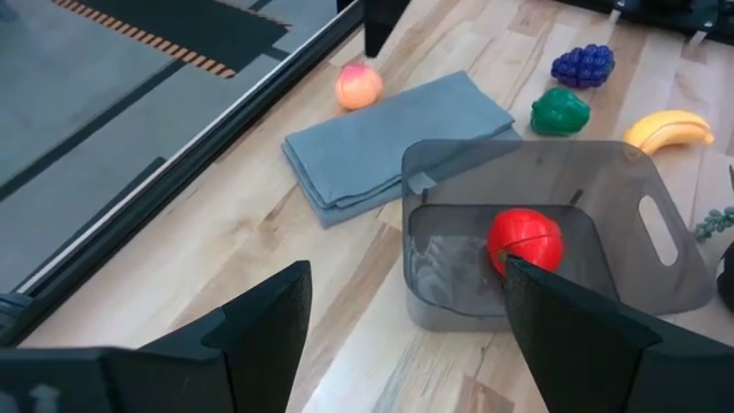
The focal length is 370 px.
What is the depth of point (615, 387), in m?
0.062
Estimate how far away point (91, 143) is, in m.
1.620
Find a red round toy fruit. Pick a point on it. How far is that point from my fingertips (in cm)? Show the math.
Where the fingertips would meet: pixel (405, 275), depth ≈ 11.0 cm
Red round toy fruit: pixel (523, 235), depth ≈ 28.8 cm
Ahead = object depth - fingertip depth = 28.8 - 11.0 = 17.8 cm
Right of the fingertips ≈ 10.9 cm
Down from the fingertips ≈ 0.1 cm
Straight-line distance = √(ahead² + right² + down²) = √(17.8² + 10.9² + 0.1²) = 20.9 cm
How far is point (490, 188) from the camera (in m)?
0.349
